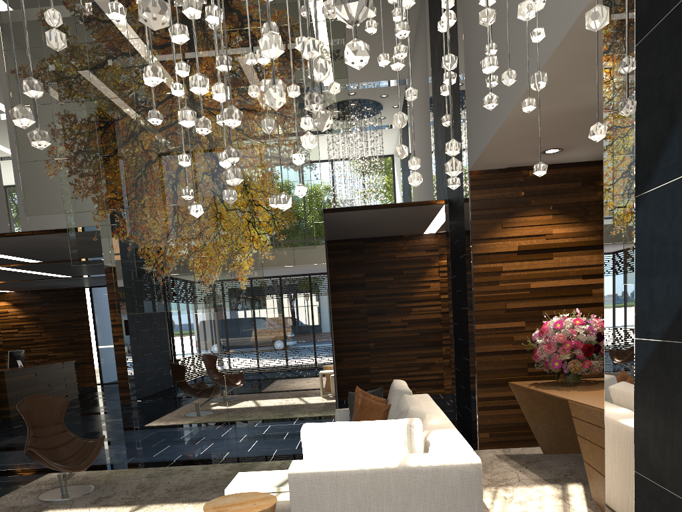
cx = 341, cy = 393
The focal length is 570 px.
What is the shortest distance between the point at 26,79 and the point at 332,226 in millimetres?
7638

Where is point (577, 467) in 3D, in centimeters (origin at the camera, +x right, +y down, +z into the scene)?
(211, 65, 513)

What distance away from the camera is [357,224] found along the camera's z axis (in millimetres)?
8404

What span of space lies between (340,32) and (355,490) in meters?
5.11

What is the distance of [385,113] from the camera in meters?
6.87

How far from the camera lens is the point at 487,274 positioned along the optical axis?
5.74 m

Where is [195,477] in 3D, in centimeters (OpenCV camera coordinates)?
(-143, 82, 563)

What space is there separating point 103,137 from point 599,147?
16.3 feet

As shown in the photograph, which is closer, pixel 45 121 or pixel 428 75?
pixel 45 121

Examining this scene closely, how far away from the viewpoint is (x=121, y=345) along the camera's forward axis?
290 inches

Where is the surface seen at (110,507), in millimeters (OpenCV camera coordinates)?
(-1948, 958, 4848)

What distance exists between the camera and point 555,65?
3.25 meters

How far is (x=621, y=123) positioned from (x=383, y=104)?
5117 mm

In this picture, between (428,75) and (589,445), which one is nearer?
(589,445)

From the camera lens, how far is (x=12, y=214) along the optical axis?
721cm

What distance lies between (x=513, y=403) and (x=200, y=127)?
16.6ft

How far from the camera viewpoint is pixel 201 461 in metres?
6.32

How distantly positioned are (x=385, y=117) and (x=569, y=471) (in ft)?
15.2

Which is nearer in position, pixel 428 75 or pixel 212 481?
pixel 212 481

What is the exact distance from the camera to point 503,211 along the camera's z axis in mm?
5649

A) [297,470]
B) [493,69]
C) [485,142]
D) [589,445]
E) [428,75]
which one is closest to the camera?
[493,69]

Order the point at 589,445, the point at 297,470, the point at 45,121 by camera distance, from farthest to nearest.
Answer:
the point at 45,121, the point at 589,445, the point at 297,470

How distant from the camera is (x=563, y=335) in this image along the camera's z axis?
484cm
